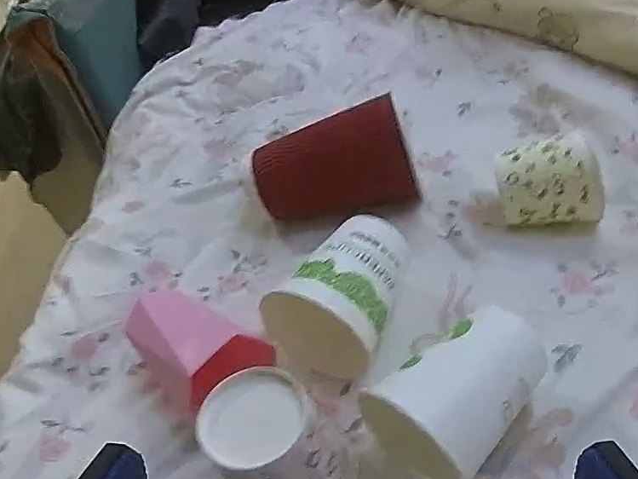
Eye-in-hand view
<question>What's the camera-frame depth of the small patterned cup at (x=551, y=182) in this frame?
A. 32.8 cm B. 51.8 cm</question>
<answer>A. 32.8 cm</answer>
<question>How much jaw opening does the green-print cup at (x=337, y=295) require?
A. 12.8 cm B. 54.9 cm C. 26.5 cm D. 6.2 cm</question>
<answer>D. 6.2 cm</answer>
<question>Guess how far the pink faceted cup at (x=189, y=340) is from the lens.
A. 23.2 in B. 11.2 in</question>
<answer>B. 11.2 in</answer>
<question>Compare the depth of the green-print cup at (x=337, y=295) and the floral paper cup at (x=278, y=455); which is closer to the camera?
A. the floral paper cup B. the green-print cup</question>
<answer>A. the floral paper cup</answer>
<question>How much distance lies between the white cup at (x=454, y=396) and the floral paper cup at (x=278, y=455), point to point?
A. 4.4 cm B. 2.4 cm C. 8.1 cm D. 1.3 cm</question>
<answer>C. 8.1 cm</answer>
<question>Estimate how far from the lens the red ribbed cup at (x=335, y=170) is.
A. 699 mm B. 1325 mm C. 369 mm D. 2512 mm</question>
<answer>C. 369 mm</answer>
